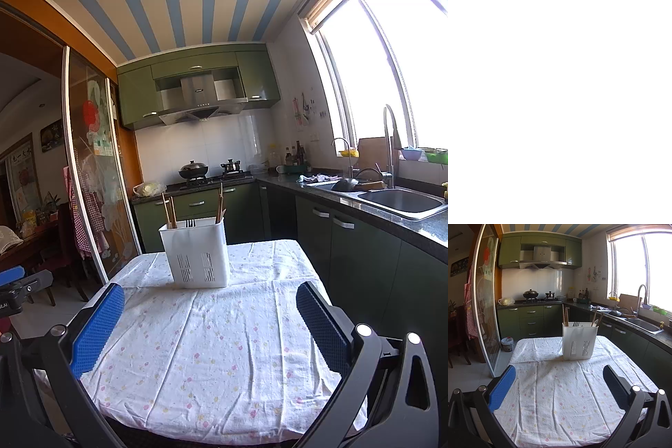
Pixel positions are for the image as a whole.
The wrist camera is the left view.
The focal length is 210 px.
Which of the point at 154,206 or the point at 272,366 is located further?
the point at 154,206

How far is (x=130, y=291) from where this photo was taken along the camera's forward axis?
1.692 feet

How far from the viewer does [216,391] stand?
0.742ft

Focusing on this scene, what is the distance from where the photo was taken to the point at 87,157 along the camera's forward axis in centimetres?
127.0

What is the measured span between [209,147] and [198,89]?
745 millimetres

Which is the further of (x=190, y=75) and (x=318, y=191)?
(x=190, y=75)

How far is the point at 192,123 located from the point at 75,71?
1.574 metres

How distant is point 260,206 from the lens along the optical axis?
2.170m

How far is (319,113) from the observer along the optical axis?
5.058 feet

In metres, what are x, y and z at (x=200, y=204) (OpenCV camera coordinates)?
(-0.230, -0.197, 2.095)

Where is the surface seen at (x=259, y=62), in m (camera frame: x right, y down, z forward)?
(0.445, -1.829, 1.884)

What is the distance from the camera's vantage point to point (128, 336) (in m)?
0.347

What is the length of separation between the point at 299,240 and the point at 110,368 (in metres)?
1.214

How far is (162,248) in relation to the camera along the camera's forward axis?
218.7cm

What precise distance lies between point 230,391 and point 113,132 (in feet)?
7.082

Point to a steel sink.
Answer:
(406, 202)

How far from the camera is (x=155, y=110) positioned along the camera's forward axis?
195.5 centimetres

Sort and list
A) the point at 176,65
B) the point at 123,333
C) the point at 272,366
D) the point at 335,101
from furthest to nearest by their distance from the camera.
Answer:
the point at 176,65 > the point at 335,101 > the point at 123,333 > the point at 272,366
